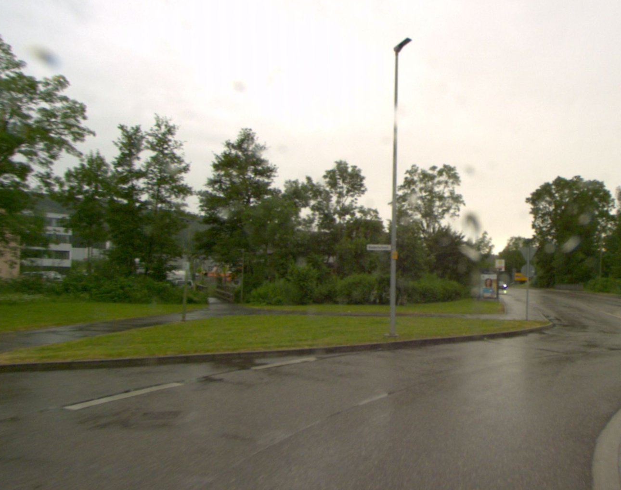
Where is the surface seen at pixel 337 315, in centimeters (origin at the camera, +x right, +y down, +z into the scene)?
(162, 366, 2273)

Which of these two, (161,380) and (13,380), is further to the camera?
(13,380)

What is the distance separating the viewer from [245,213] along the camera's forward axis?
120 feet

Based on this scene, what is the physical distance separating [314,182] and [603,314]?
32984mm

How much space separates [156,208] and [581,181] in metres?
61.3

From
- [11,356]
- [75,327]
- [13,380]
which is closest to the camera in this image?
[13,380]

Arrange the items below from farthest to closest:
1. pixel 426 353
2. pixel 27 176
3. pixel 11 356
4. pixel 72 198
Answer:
1. pixel 72 198
2. pixel 27 176
3. pixel 11 356
4. pixel 426 353

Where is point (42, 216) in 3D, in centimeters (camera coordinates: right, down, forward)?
(-1404, -137, 2814)

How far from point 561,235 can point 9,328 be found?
6973 centimetres

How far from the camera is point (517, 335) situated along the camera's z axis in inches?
537

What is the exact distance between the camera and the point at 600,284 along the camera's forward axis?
50.5 metres

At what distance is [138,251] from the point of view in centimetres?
3338

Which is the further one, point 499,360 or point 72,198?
point 72,198

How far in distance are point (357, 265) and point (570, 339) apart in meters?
26.5

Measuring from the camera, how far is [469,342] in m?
12.0

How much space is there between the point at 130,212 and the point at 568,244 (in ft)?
205

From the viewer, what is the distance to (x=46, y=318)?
64.9 ft

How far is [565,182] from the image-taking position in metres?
65.9

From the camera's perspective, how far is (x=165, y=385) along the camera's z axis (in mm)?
7973

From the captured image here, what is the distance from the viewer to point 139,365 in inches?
373

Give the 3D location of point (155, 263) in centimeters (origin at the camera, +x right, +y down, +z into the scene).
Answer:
(-1166, 165, 3873)

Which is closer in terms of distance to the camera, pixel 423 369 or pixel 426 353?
pixel 423 369

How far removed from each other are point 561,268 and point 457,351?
2785 inches
